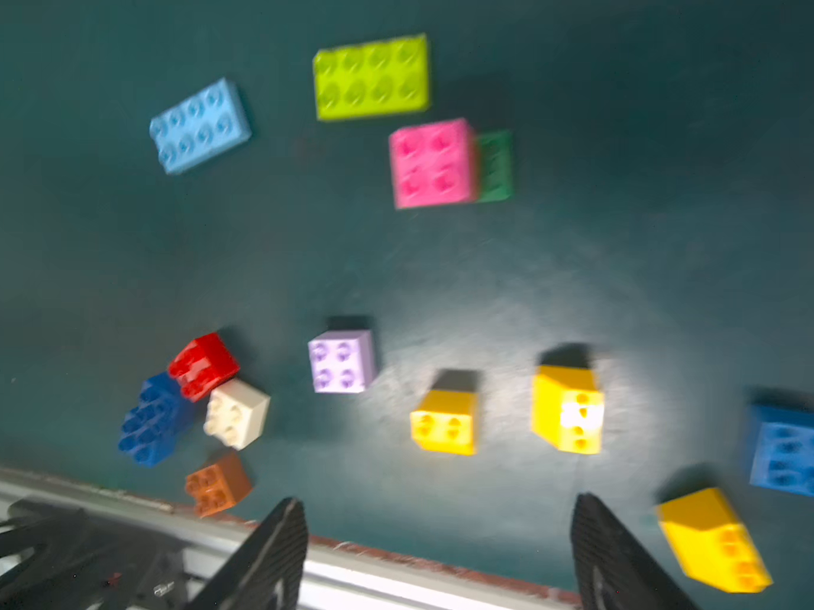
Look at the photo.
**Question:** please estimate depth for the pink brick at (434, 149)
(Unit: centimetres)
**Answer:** about 17.6 cm

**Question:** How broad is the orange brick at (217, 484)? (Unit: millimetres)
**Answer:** about 41 mm

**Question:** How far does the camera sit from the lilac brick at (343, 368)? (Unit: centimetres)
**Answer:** about 24.4 cm

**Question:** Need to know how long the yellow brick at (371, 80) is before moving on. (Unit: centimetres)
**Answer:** about 6.6 cm

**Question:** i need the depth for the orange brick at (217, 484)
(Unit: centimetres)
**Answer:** about 29.2 cm

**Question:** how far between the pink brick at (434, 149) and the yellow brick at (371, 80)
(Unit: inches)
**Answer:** about 2.9 in

